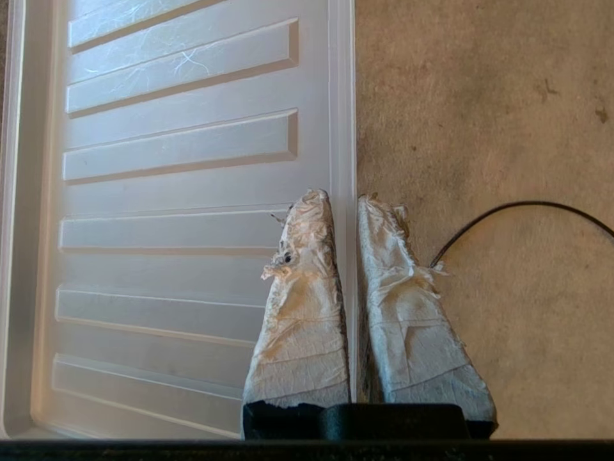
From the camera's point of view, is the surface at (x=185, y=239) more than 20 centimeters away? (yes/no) no
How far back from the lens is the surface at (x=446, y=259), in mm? The surface at (x=446, y=259) sits about 567 millimeters away.
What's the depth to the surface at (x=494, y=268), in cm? Depth: 56.6 centimeters.
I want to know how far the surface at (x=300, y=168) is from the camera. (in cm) Close to 14.3 centimeters.
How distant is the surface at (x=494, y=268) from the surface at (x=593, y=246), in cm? Estimated: 14.0 centimeters.
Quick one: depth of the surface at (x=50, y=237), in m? 0.198 meters or so.
